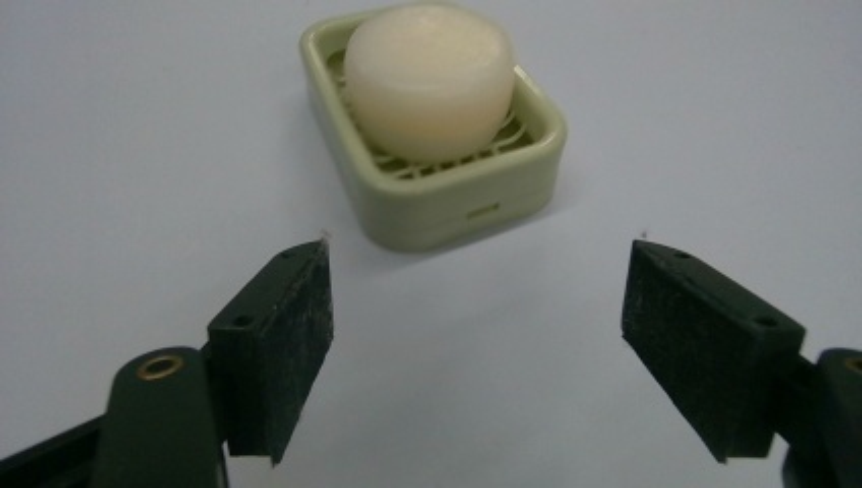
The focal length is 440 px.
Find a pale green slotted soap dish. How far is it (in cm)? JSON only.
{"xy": [423, 204], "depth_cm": 15.6}
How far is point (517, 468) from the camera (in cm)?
13.1
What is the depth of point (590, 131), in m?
0.217
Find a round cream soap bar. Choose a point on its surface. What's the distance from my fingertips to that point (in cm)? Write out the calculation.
Where the fingertips would meet: pixel (468, 273), depth ≈ 11.4 cm
Round cream soap bar: pixel (429, 59), depth ≈ 16.4 cm
Forward = object depth - fingertip depth = 16.4 - 11.4 = 5.0 cm
Right of the fingertips ≈ -1.0 cm
Down from the fingertips ≈ -7.6 cm
Total distance = sqrt(forward^2 + right^2 + down^2) = sqrt(5.0^2 + (-1.0)^2 + (-7.6)^2) = 9.2 cm
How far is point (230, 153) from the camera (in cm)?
20.7
